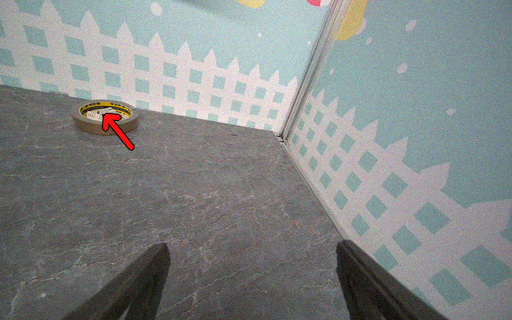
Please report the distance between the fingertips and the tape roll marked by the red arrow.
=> 39.2cm.
